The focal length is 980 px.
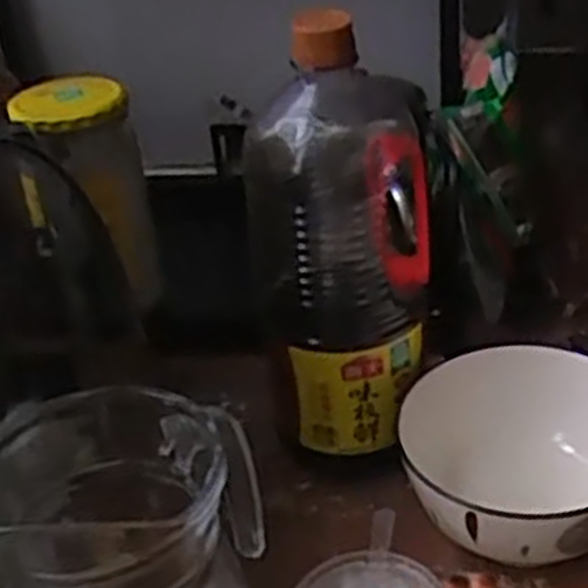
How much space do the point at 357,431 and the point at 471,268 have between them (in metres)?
0.179

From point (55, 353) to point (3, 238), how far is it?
0.363ft

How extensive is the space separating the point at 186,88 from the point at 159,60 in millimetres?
47

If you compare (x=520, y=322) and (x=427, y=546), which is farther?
(x=520, y=322)

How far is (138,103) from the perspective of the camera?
0.920 metres

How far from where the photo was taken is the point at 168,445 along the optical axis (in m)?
0.444

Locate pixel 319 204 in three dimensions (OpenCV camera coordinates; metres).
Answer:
(0.016, -0.055, 0.610)

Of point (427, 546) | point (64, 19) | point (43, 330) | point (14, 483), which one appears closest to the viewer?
point (14, 483)

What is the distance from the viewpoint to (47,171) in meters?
0.580

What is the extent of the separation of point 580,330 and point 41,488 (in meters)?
0.466

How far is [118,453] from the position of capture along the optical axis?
451 millimetres

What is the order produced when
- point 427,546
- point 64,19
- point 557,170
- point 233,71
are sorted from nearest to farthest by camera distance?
point 427,546, point 557,170, point 64,19, point 233,71

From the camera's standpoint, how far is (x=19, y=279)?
63.0 centimetres

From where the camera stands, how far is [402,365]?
0.611 meters

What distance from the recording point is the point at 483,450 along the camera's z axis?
60.2cm

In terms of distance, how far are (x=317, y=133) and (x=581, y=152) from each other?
31.2 cm

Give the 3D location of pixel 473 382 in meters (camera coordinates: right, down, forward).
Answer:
(0.114, 0.056, 0.614)

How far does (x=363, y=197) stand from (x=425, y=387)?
13.5 centimetres

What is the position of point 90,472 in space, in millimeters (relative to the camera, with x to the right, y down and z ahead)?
(-91, 81, 453)

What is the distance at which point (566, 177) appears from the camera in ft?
2.444

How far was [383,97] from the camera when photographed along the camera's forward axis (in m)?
0.717

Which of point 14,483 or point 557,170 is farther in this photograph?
point 557,170

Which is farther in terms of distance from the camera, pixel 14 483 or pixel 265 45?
pixel 265 45
